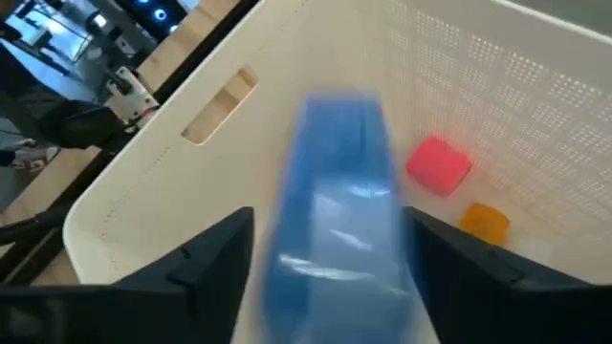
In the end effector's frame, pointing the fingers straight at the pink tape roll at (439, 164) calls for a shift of 4.9 inches to the right and 1.9 inches down.
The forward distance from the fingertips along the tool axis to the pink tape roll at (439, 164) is 8.0 inches.
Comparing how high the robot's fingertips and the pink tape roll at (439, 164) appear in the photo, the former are lower.
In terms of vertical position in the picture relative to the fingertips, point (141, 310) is further down.
